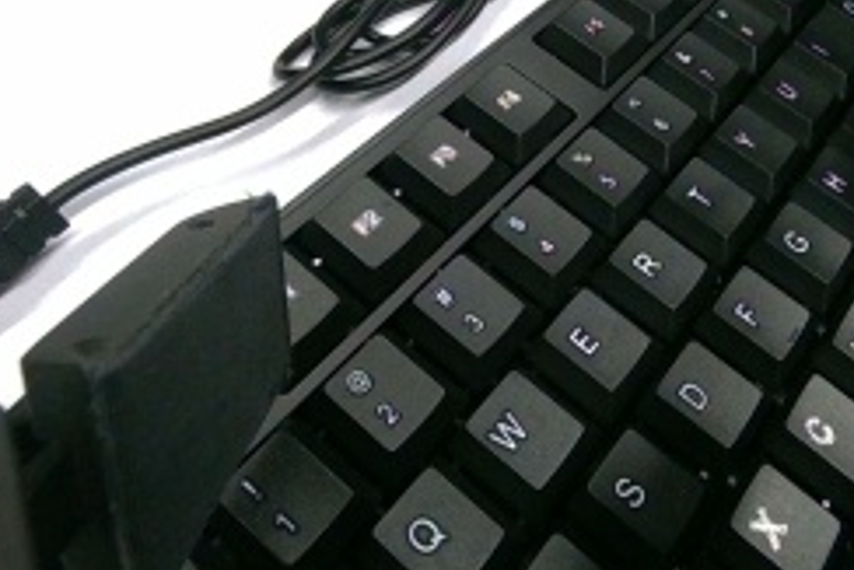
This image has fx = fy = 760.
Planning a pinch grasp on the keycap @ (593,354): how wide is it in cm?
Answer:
1.7 cm
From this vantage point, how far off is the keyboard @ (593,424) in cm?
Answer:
11.8 cm
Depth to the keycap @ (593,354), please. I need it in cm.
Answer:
12.1 cm
